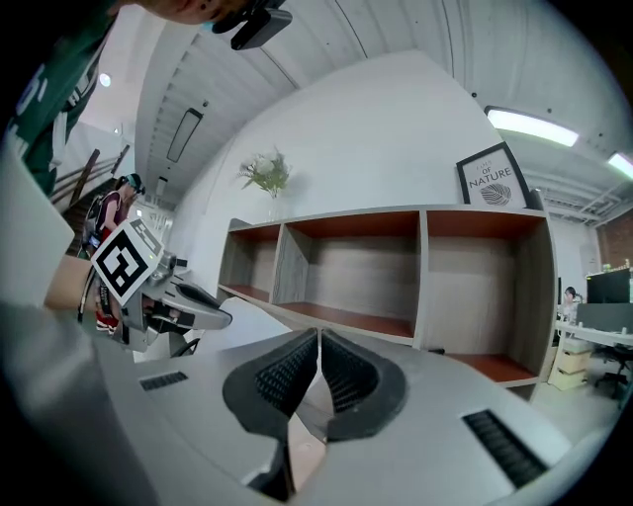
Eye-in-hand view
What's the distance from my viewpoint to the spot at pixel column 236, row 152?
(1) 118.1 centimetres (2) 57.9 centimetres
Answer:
(1) 118.1 centimetres
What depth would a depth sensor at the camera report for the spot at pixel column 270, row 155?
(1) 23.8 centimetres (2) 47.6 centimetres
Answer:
(2) 47.6 centimetres
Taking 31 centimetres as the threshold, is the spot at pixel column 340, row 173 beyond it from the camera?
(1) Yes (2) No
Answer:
(1) Yes
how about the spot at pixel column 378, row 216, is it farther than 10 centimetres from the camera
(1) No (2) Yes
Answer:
(2) Yes
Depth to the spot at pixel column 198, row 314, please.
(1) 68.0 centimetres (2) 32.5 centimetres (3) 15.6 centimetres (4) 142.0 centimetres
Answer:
(3) 15.6 centimetres
